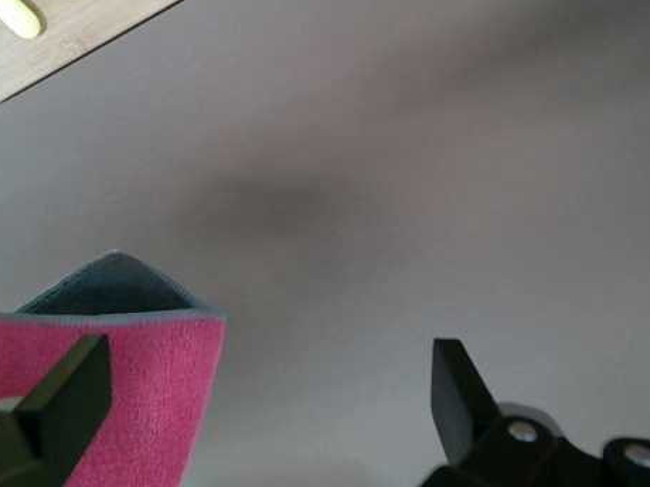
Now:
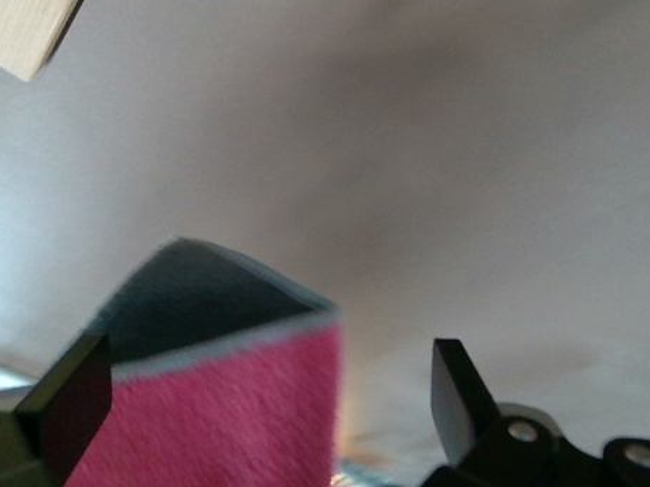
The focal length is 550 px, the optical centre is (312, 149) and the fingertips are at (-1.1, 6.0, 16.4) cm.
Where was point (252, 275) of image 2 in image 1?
[167, 285]
